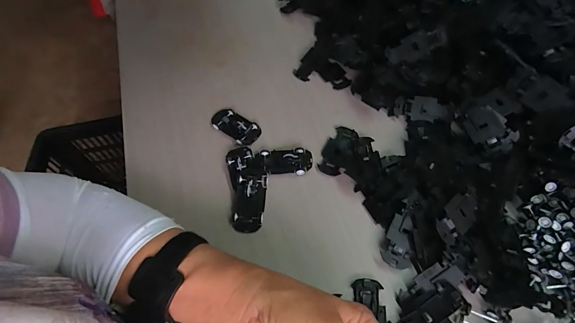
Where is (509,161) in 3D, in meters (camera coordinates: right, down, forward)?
(0.194, 0.000, 0.286)

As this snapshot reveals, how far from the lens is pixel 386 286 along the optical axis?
0.937 feet

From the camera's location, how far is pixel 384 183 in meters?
0.323

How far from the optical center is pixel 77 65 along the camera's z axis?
1423 millimetres

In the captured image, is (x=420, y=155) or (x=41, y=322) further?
(x=420, y=155)

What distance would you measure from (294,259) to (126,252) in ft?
0.468

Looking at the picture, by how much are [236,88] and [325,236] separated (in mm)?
220

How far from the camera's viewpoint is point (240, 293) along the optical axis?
0.226 m

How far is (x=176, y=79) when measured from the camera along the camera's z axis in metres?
0.424

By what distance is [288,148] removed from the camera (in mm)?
364

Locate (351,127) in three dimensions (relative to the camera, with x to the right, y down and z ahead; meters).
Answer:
(0.074, -0.039, 0.374)

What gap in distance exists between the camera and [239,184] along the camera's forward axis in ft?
1.091

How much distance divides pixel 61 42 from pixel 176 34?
1.389m

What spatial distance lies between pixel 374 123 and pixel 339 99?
0.054m

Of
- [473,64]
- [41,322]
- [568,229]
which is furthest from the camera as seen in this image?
[473,64]

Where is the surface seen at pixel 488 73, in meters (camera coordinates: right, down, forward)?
(0.211, -0.092, 0.343)

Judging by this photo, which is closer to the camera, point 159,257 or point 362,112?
point 159,257

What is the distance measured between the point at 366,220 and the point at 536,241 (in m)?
0.143

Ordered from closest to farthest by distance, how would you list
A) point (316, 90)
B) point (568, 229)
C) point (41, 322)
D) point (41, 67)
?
point (41, 322), point (568, 229), point (316, 90), point (41, 67)

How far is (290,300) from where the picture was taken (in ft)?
0.685

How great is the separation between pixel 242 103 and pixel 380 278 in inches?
9.85

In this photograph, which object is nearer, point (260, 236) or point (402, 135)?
point (260, 236)

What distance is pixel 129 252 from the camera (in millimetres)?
249
